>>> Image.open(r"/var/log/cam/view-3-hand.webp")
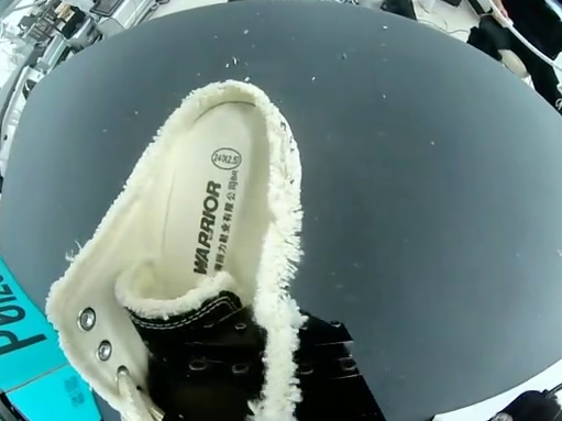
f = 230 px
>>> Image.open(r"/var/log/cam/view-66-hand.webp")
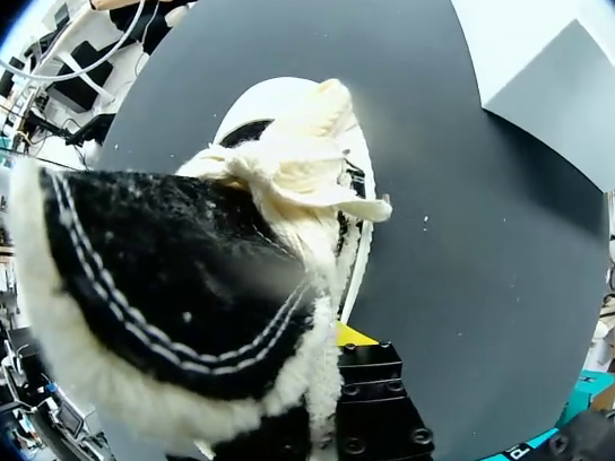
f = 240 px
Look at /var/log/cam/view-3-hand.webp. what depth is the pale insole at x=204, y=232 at roughly 105 mm
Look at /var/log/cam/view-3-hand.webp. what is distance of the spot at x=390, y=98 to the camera roughly 140 mm
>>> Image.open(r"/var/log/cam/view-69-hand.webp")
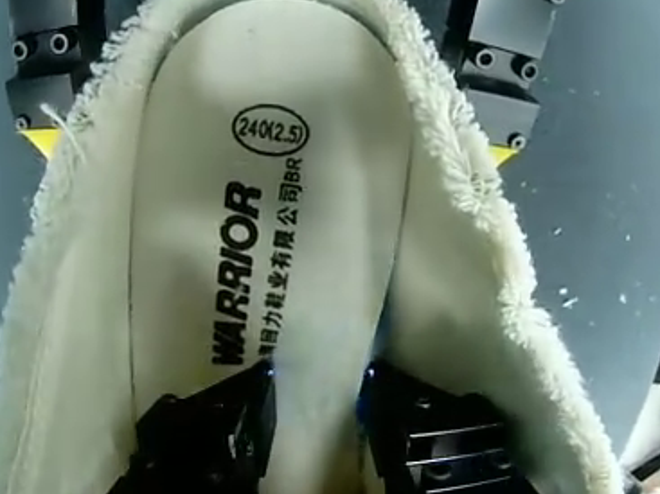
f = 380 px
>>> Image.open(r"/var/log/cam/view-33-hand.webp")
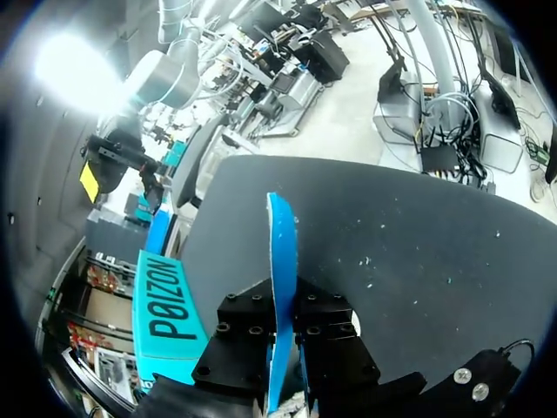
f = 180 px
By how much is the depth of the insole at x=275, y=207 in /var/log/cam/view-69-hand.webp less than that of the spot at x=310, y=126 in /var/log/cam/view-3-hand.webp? 55 mm
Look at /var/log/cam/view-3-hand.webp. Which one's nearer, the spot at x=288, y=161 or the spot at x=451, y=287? the spot at x=288, y=161
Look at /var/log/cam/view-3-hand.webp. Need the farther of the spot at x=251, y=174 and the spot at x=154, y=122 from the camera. the spot at x=154, y=122
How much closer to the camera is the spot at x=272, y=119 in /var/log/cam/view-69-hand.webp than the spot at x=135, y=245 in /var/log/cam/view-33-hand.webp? 1183 mm
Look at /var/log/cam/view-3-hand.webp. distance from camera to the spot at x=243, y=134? roughly 104 mm
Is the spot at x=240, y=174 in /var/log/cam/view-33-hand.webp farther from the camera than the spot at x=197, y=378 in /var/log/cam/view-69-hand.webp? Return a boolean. true
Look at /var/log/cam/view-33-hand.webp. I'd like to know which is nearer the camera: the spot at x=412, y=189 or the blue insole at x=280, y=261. the blue insole at x=280, y=261
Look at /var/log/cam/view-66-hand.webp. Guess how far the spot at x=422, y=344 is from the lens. roughly 141 mm
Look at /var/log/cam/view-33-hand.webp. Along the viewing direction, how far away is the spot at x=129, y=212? roughly 1326 mm
